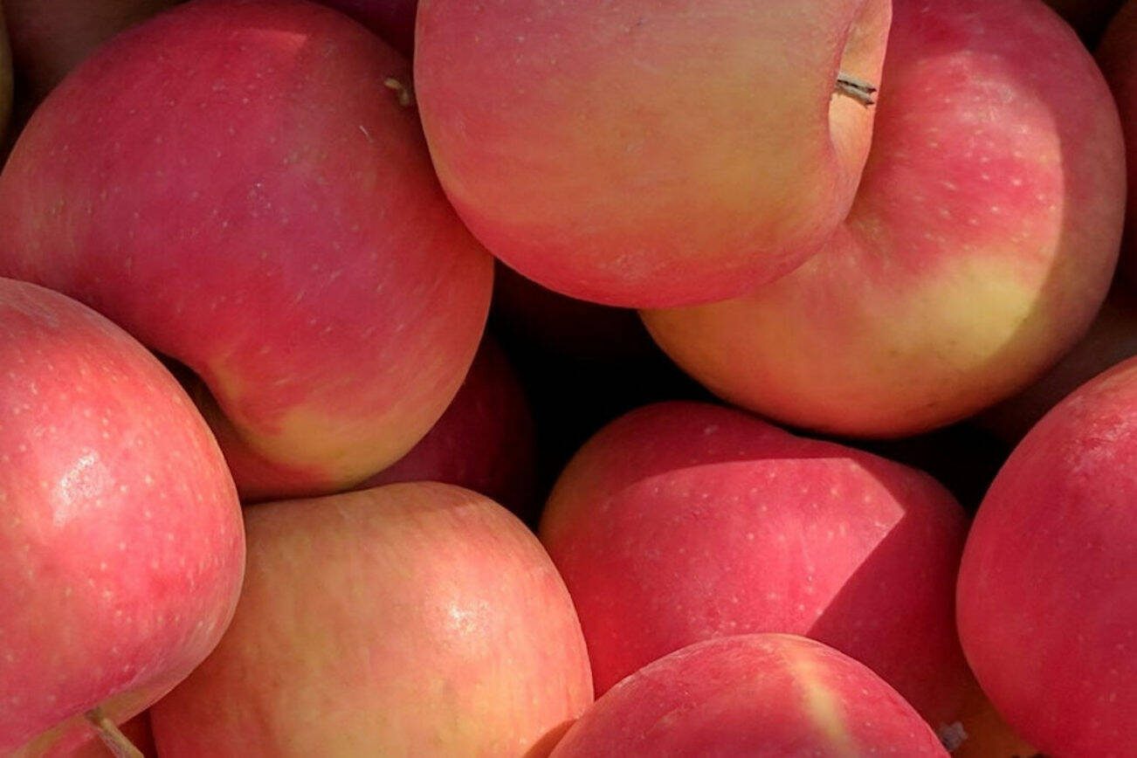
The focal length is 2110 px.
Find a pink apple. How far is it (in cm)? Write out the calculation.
Location: (759, 549)
Edge pixels: (550, 501), (953, 593)
Span in the image = sqrt((953 - 550)^2 + (593 - 501)^2) = 413 px
Real span: about 7.0 cm
Distance = focal length * real span / span in the image = 2110 * 7.0 / 413 = 35.8 cm
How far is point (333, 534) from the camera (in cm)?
33.9
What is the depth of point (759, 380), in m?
0.369
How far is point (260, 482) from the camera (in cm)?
34.7
